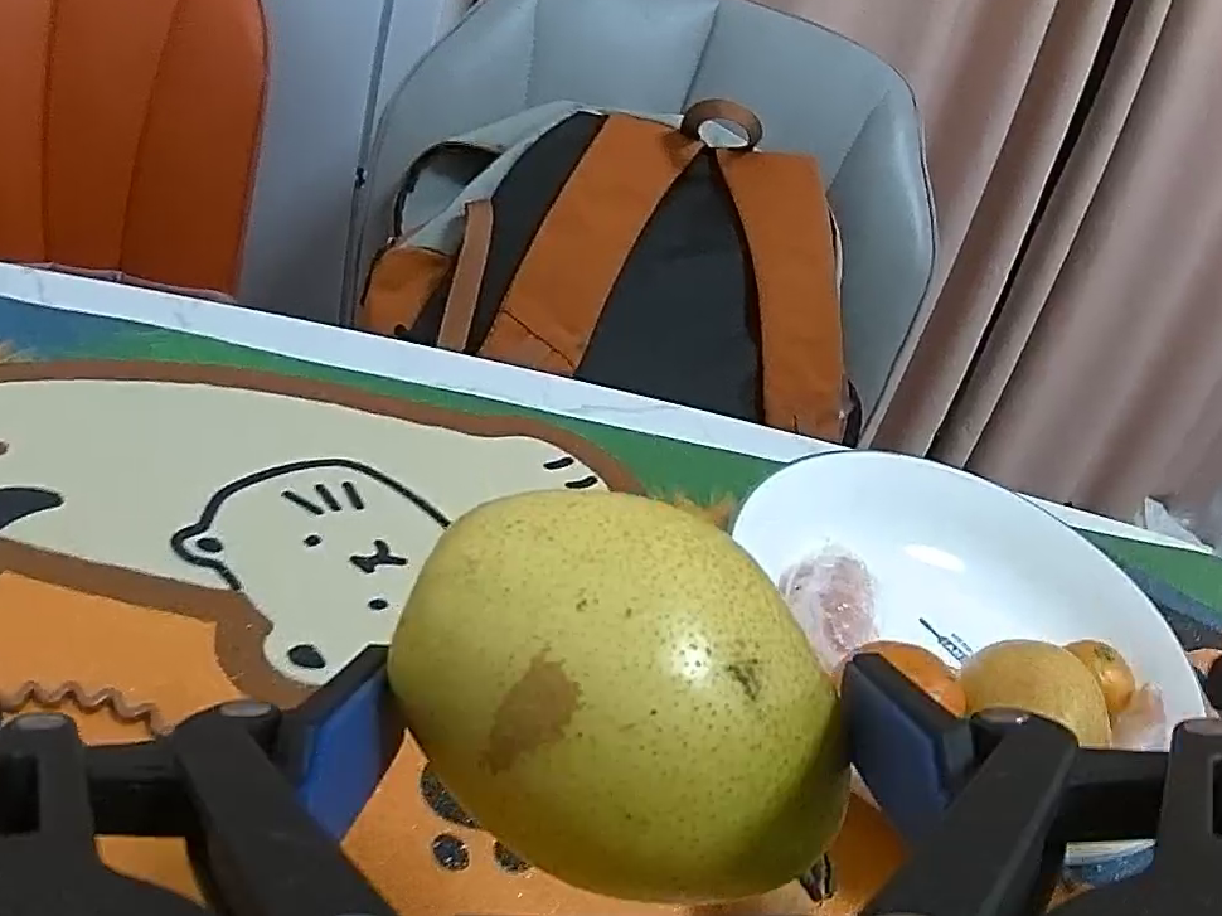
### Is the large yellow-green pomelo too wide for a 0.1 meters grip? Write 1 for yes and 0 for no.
0

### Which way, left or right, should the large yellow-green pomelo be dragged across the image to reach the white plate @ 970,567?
right

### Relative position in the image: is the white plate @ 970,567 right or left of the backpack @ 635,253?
right

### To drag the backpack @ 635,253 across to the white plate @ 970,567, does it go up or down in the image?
down

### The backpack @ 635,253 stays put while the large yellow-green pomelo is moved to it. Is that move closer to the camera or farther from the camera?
farther

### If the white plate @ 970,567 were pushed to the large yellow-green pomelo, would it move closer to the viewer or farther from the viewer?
closer

